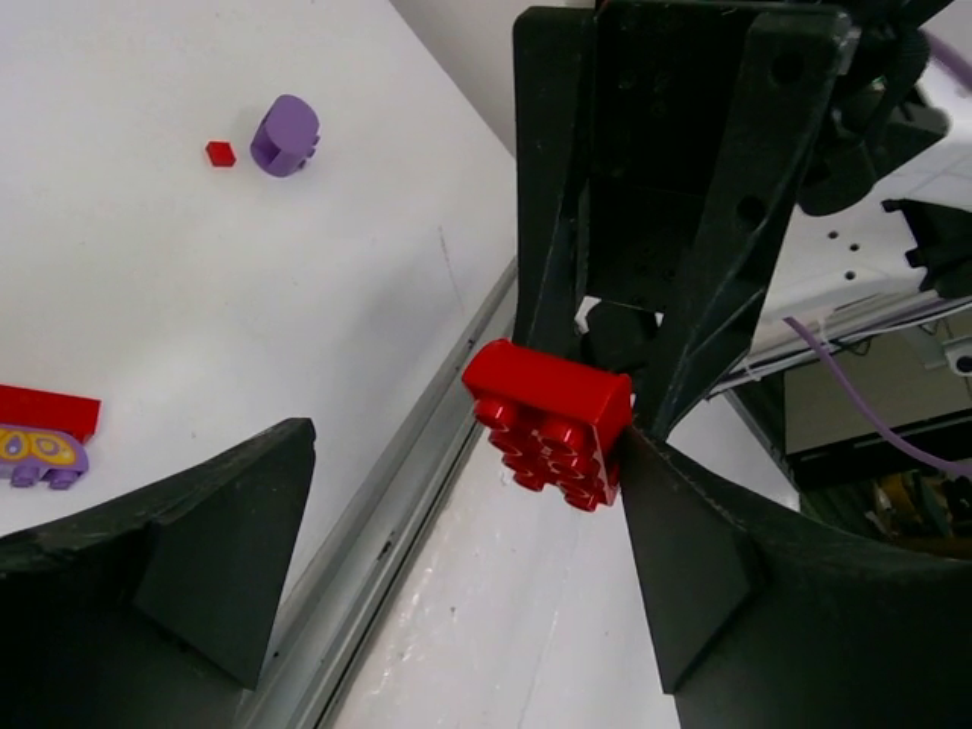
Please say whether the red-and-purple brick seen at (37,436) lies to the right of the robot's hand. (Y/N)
N.
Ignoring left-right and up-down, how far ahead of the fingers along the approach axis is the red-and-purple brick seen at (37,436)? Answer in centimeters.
Roughly 7.2 cm.
